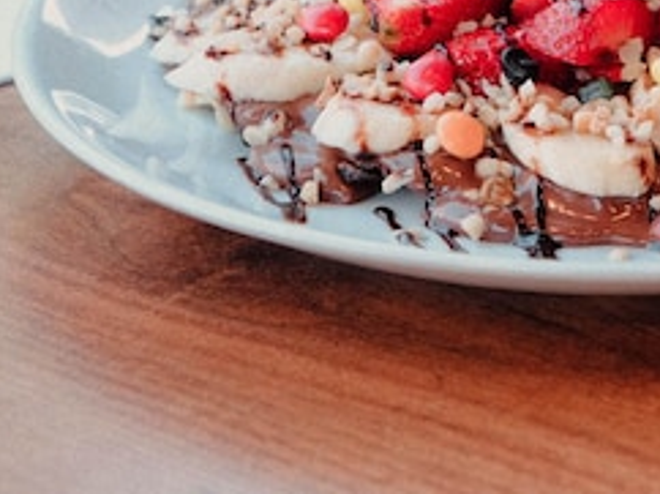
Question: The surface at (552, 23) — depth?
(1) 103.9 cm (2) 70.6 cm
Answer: (2) 70.6 cm

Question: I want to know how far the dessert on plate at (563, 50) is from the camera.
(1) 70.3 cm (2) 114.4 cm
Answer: (1) 70.3 cm

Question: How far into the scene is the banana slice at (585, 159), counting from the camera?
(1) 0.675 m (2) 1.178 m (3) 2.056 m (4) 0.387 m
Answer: (1) 0.675 m

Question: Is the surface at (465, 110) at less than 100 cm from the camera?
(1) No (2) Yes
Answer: (2) Yes

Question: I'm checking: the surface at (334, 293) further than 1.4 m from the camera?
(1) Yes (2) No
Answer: (2) No

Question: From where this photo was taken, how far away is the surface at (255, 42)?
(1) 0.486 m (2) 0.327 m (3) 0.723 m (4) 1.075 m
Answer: (3) 0.723 m

